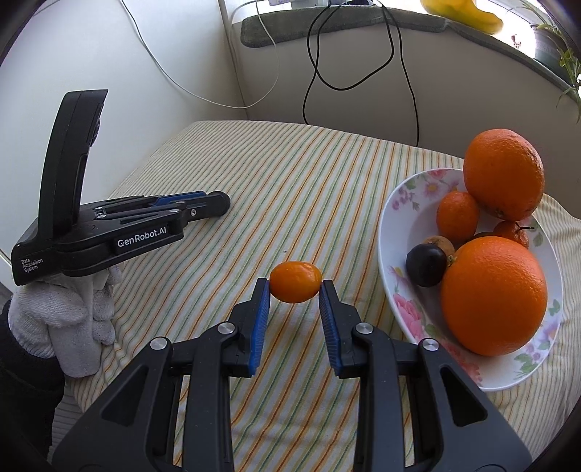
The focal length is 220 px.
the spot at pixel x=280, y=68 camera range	0.39 metres
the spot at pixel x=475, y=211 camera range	0.12 metres
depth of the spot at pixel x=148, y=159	0.32 metres
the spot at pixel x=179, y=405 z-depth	0.10 metres
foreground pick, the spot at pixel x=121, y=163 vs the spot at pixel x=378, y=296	The spot at pixel x=378, y=296
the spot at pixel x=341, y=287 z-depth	0.14 metres
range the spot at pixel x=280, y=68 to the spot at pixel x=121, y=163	0.37 metres
